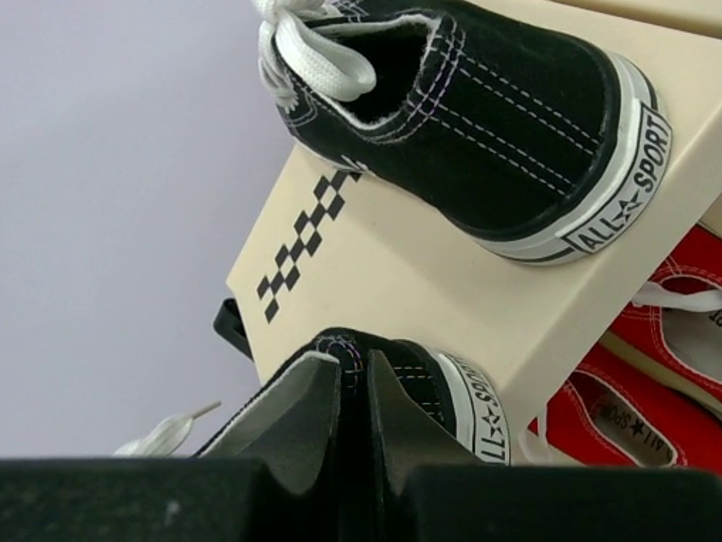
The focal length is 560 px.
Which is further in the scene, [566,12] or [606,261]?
[566,12]

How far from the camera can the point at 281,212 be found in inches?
14.00

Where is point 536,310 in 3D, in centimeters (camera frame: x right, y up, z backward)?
(5.3, -1.2, -16.8)

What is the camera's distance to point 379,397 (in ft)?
0.354

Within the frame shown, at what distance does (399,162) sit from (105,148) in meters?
0.334

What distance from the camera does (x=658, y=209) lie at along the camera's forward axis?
15.0 cm

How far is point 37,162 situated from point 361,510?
0.388m

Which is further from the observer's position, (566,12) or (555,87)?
(566,12)

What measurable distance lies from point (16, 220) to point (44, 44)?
0.124m

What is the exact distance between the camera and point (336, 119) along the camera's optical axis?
185mm

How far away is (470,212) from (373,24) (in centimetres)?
6.9

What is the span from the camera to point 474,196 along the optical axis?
0.460 feet

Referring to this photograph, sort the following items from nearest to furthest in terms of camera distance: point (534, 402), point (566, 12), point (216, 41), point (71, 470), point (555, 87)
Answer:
point (71, 470) → point (555, 87) → point (534, 402) → point (566, 12) → point (216, 41)

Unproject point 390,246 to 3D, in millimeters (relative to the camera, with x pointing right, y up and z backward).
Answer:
(13, 11, -250)

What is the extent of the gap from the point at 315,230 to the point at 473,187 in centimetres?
18.7

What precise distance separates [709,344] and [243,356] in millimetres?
365

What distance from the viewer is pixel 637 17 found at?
17.5 centimetres

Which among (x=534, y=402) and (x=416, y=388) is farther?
(x=534, y=402)

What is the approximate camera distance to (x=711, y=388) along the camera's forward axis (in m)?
0.252

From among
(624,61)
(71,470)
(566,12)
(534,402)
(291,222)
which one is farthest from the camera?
(291,222)

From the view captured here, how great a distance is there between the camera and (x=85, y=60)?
0.389 metres

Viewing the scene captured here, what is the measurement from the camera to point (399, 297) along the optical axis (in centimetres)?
23.2

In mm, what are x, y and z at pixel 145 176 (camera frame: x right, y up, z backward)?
(-163, 71, -426)
